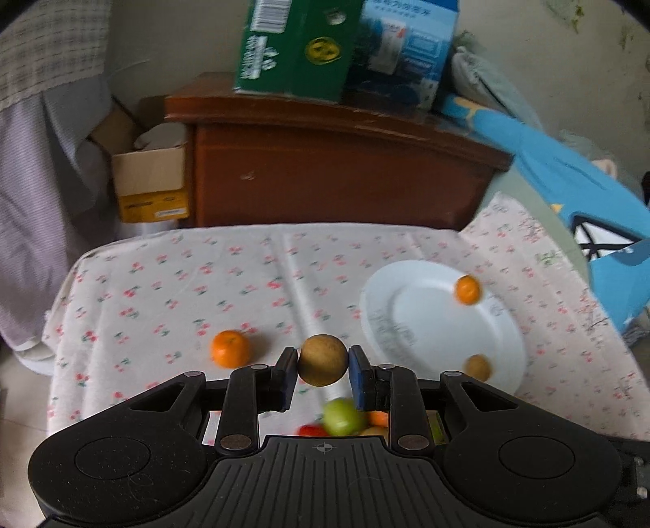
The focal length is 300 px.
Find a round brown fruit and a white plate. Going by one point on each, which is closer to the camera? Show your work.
Round brown fruit: pixel (323, 360), depth ≈ 13.6 cm
White plate: pixel (427, 321), depth ≈ 31.6 cm
Depths: 13.6 < 31.6
Closer: round brown fruit
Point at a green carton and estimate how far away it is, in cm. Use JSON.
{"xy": [297, 45], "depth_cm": 23.6}
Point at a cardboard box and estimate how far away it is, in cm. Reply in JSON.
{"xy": [150, 179], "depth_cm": 40.6}
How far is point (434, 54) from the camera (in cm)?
43.1
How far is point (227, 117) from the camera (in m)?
0.268
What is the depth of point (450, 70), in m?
0.470
